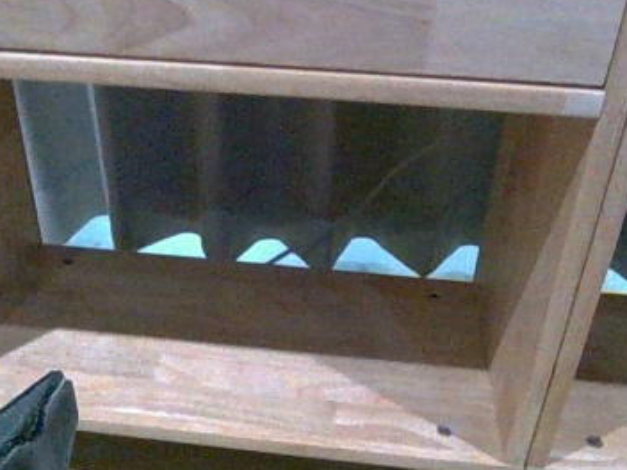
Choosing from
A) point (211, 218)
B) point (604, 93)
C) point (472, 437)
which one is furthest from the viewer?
point (211, 218)

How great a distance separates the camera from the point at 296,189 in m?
0.856

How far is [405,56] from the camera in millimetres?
438

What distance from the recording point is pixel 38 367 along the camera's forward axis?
0.702 m

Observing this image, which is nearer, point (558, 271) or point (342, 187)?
point (558, 271)

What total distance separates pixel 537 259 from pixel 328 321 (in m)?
0.287

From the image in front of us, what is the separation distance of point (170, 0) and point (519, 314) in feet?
1.241

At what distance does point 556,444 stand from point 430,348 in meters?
0.167

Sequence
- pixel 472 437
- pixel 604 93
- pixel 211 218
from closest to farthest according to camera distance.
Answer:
1. pixel 604 93
2. pixel 472 437
3. pixel 211 218

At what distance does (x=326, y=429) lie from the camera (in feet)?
2.122

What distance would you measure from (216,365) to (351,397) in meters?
0.142

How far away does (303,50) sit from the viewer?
1.450 feet

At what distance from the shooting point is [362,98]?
456 millimetres

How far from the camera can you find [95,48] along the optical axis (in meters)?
0.455

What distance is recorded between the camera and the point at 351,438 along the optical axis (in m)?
0.637

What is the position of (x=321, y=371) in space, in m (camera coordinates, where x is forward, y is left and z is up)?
(0.715, -0.008, -0.138)

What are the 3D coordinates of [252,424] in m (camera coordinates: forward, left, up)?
(0.648, 0.057, -0.175)

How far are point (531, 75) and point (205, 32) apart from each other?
0.201m

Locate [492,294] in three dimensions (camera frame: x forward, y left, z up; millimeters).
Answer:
(723, -181, -61)

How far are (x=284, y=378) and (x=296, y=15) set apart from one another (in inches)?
15.32

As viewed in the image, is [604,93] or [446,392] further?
[446,392]

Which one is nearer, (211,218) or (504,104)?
(504,104)

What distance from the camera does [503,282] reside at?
67.2 cm
